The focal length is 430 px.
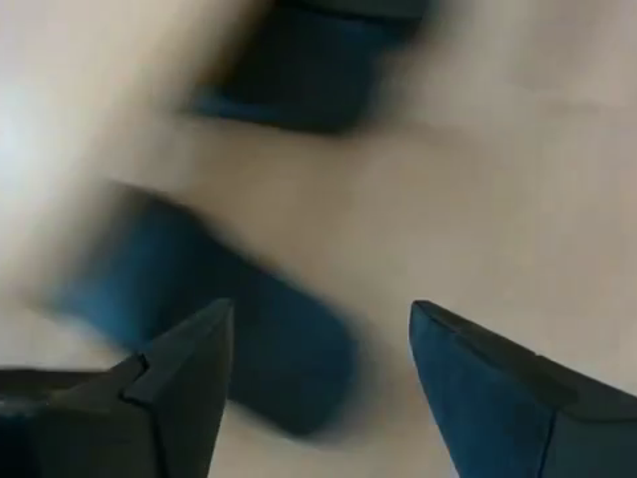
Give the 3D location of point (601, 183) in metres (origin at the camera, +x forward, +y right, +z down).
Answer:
(0.273, 0.171, -0.033)

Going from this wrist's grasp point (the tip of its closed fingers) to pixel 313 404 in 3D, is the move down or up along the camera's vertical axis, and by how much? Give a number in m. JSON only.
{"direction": "down", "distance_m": 0.077}

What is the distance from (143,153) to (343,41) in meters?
0.162

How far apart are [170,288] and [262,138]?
0.122 metres

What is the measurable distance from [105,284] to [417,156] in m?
0.225

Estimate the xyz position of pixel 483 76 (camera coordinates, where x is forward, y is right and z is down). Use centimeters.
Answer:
(30.1, 11.1, -11.0)

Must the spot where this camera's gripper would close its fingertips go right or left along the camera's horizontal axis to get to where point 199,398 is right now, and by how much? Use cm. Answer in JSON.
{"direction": "left", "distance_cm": 2.2}

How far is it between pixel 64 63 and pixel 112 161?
10.9cm

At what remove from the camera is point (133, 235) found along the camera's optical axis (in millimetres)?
283

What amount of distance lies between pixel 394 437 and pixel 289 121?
20.4 centimetres

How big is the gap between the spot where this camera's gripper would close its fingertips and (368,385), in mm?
162

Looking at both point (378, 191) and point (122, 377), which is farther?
point (378, 191)

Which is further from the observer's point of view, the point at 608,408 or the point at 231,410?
the point at 231,410

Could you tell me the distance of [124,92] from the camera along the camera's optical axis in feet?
1.074

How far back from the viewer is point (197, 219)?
0.950 ft

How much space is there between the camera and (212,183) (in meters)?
0.299

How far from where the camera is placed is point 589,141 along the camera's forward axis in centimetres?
28.1

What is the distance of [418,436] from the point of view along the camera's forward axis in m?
0.246

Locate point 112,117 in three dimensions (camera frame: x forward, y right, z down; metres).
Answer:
(0.322, -0.161, -0.095)

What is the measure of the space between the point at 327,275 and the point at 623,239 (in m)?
0.174

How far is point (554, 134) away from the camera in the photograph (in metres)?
0.285

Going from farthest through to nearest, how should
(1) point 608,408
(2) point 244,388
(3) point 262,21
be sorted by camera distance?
(3) point 262,21
(2) point 244,388
(1) point 608,408

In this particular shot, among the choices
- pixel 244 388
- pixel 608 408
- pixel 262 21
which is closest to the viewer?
pixel 608 408

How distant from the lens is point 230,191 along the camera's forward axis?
29.6 centimetres

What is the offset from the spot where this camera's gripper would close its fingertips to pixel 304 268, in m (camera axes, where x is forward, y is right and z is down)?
(0.167, -0.011, -0.001)

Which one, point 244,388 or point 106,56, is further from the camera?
point 106,56

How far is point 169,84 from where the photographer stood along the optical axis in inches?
12.78
